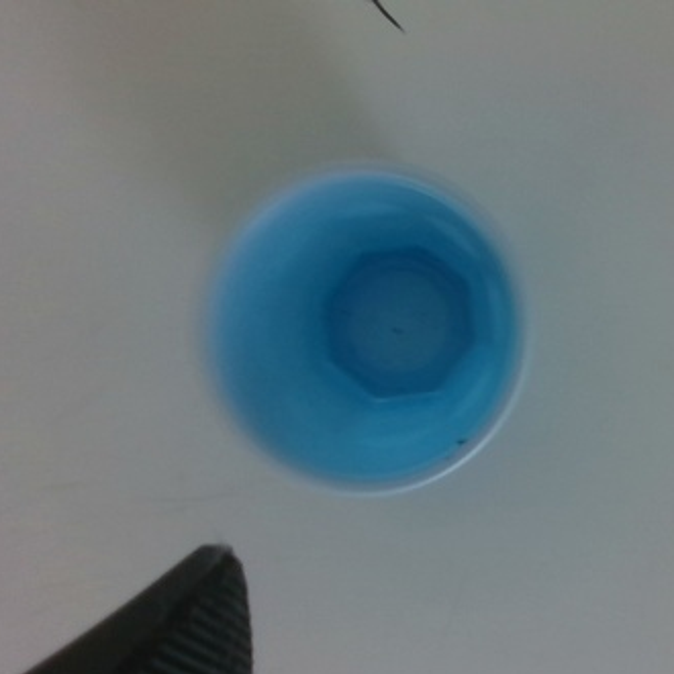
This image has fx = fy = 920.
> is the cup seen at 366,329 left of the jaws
Yes.
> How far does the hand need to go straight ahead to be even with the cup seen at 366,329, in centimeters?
16.2
